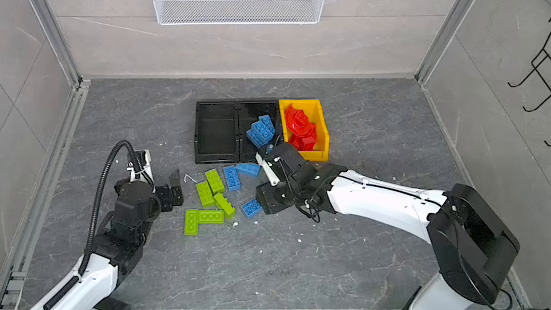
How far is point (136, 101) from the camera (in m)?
1.172
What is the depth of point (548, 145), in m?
0.729
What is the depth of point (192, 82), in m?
1.228
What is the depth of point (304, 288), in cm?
81.8
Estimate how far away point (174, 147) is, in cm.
105.8
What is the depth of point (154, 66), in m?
1.232
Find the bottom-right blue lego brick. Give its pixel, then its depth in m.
(265, 120), 1.085 m
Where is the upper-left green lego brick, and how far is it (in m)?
(207, 198), 0.935 m
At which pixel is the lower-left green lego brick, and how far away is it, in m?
(191, 216), 0.920 m
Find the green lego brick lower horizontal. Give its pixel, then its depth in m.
(203, 216), 0.914 m
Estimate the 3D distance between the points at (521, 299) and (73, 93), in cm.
138.7
